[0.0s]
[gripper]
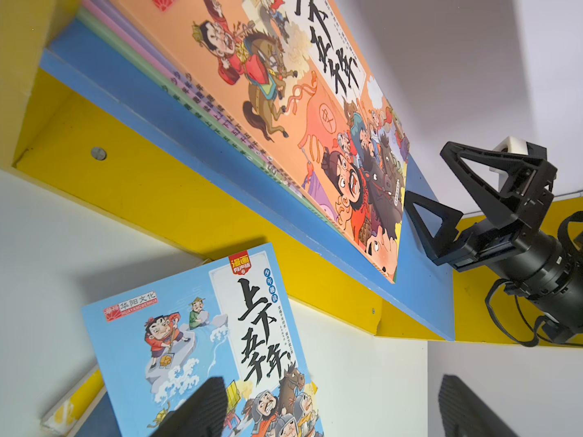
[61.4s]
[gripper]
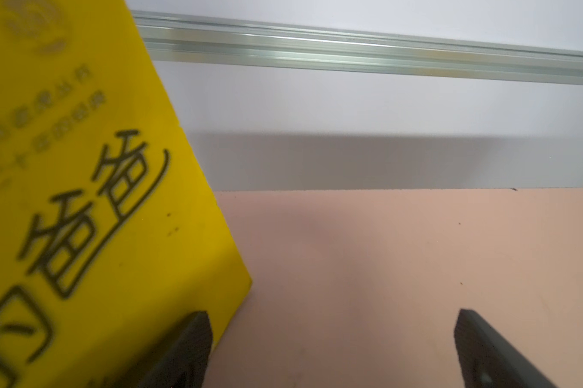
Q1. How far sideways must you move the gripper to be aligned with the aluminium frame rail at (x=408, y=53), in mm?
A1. Right: 83 millimetres

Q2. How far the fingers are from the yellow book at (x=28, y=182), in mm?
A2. 84 millimetres

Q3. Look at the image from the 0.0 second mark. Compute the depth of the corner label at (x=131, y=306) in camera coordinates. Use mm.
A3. 201 millimetres

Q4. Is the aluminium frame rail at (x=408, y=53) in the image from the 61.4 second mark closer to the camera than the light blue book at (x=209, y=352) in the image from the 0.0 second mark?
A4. No

